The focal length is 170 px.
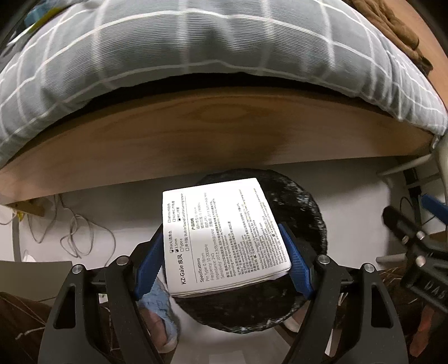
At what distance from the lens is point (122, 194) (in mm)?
507

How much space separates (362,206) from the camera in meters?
0.550

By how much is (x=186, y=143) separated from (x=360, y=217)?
0.727 m

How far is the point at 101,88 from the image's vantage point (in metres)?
0.075

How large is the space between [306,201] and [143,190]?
18.49 inches

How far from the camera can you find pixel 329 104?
14.4 centimetres

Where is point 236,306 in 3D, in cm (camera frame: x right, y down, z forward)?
(2.8, 23.4, 26.9)

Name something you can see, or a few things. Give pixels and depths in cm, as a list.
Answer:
- white printed cardboard box (224, 238): 9.2 cm

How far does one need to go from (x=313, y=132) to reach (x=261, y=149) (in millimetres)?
78

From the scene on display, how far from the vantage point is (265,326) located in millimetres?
204

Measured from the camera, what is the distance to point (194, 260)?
8.3cm

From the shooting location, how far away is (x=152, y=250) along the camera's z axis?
82mm

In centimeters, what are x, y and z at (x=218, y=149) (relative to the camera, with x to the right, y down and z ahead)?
(-0.5, -4.5, 21.6)

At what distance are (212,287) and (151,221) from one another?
1.550 feet

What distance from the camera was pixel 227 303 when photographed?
276 millimetres

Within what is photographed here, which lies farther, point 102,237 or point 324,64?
point 102,237

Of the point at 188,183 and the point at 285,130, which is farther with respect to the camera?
the point at 188,183

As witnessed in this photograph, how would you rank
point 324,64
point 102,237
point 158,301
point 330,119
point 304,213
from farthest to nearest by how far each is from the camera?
point 102,237, point 158,301, point 304,213, point 330,119, point 324,64
